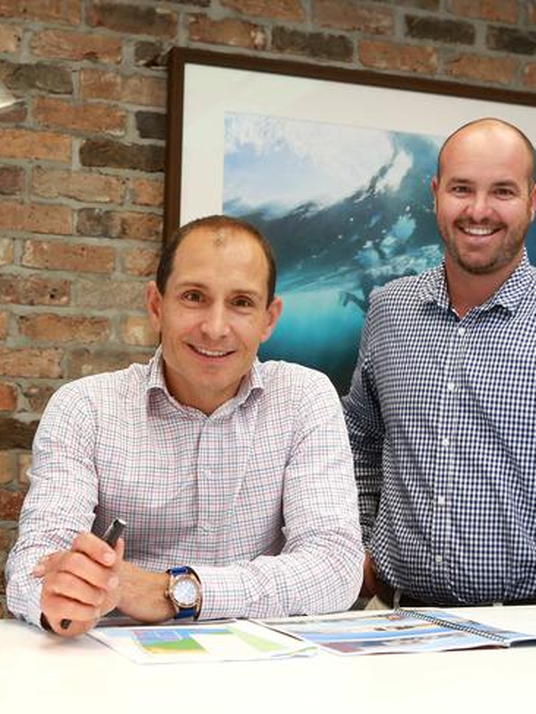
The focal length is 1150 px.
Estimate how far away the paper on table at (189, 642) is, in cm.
135.3
